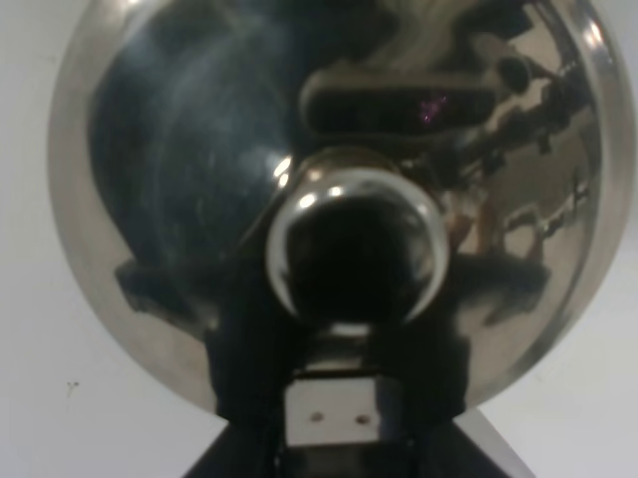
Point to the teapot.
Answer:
(190, 149)

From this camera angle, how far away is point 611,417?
9.71 inches
